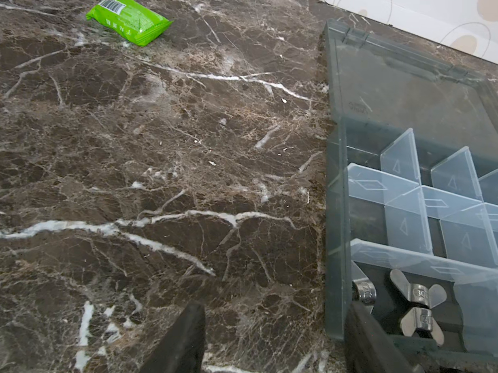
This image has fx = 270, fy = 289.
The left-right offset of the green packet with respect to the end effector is 15.5 centimeters left.
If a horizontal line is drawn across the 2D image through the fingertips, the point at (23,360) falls below it.
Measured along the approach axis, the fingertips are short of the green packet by 27.3 centimeters.
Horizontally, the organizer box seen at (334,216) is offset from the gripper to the right.
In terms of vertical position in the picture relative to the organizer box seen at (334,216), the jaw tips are further down.
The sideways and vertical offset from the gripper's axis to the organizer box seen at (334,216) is 5.7 centimeters right and 6.4 centimeters down.
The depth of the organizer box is 24.9 centimeters.
